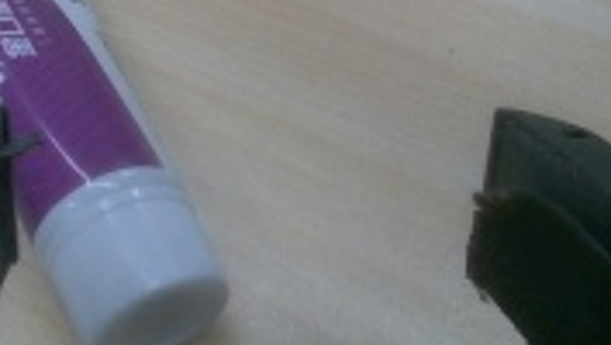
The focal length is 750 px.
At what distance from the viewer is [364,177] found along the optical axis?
162 millimetres

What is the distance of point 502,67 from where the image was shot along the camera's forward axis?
17.7 cm

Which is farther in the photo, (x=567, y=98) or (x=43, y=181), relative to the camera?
(x=567, y=98)

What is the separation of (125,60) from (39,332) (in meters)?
0.069

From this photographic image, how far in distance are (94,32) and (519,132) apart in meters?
0.098

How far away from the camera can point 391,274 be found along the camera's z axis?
152mm

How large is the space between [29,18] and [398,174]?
0.275ft

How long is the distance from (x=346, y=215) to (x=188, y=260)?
1.76 inches

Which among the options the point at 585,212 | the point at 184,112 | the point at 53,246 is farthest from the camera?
the point at 184,112

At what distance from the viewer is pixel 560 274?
87mm

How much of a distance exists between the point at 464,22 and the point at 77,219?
0.347 feet

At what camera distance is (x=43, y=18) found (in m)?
0.149

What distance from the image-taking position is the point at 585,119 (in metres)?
0.170

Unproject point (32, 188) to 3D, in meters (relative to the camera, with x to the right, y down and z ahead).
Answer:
(-0.048, 0.003, 0.129)

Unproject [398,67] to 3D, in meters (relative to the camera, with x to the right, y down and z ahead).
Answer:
(0.021, -0.024, 0.177)

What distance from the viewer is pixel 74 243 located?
122 millimetres

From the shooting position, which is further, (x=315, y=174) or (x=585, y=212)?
(x=315, y=174)

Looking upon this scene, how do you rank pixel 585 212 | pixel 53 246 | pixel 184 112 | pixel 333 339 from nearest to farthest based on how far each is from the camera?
pixel 585 212 < pixel 53 246 < pixel 333 339 < pixel 184 112

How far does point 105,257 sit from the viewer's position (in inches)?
4.72

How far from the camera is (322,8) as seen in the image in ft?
0.610

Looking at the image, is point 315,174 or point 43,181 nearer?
point 43,181

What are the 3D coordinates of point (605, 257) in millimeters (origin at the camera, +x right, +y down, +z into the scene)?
(29, 8, 80)
